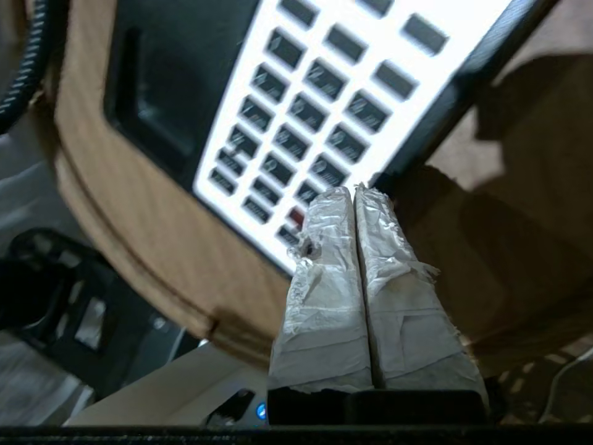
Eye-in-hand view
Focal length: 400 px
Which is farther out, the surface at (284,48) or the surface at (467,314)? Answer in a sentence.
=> Given the surface at (284,48) and the surface at (467,314), the farther one from the lens is the surface at (467,314).
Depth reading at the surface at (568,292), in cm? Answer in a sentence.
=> From the lens, the surface at (568,292) is about 16.6 centimetres away.
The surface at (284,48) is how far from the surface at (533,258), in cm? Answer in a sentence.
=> Measured point to point, the surface at (533,258) and the surface at (284,48) are 13.6 centimetres apart.
